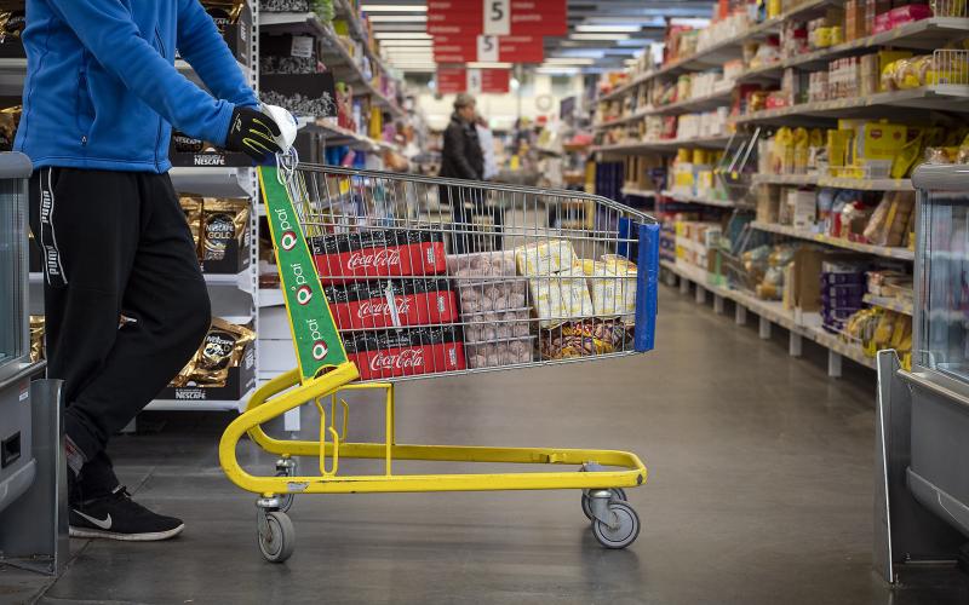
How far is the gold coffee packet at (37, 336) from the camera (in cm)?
398.2
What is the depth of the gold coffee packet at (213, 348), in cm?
419.5
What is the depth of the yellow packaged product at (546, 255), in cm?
306.4
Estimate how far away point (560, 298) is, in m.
3.061
